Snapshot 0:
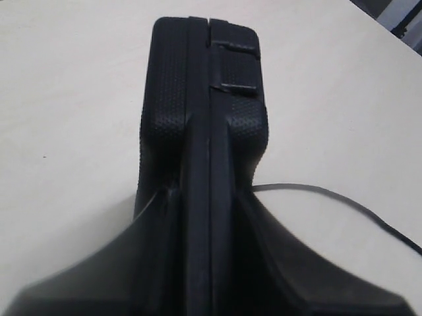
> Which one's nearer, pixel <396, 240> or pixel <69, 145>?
Pixel <69, 145> is in front.
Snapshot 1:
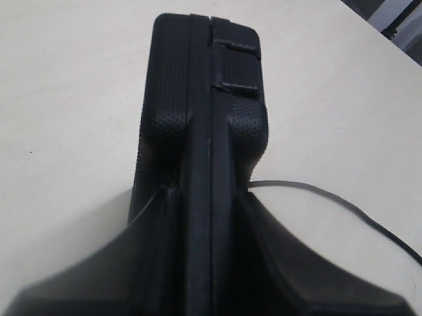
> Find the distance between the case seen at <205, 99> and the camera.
12.9 centimeters, roughly.
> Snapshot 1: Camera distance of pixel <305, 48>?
It's roughly 60.4 centimeters from the lens.
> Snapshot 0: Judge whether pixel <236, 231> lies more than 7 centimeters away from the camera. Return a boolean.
True
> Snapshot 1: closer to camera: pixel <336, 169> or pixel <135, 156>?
Pixel <135, 156>, by the look of it.
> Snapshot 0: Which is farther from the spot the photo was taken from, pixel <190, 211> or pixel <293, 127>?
Pixel <293, 127>, it's more distant.
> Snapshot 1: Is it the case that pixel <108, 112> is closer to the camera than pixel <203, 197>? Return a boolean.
False
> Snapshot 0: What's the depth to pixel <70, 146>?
It's about 34.0 centimeters away.
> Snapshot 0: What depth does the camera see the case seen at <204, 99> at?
I'd say 13.2 centimeters.
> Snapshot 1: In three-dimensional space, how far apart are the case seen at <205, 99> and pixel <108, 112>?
Around 27.1 centimeters.
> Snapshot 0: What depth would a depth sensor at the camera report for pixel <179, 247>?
I'd say 10.0 centimeters.
